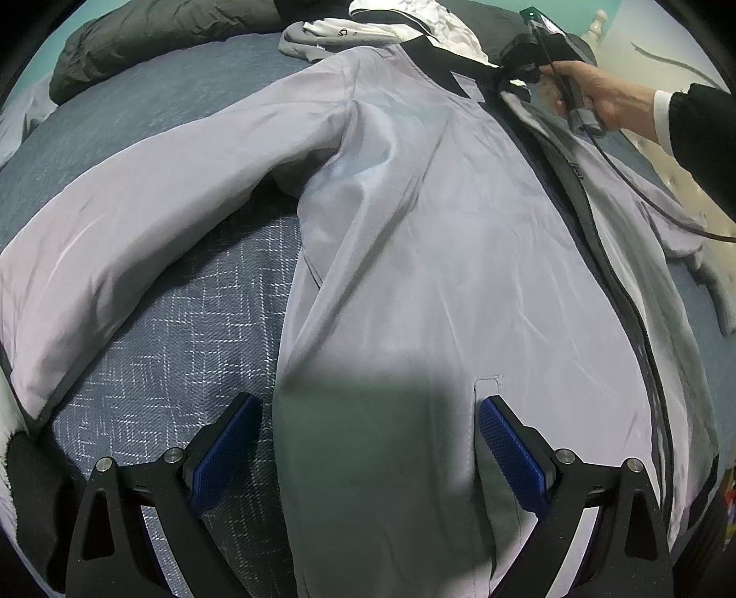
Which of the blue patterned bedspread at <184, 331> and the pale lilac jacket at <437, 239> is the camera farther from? The pale lilac jacket
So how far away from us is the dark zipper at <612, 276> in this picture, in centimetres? Approximately 18.1 cm
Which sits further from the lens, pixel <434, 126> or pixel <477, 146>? Pixel <477, 146>
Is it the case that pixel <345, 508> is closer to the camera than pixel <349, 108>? Yes
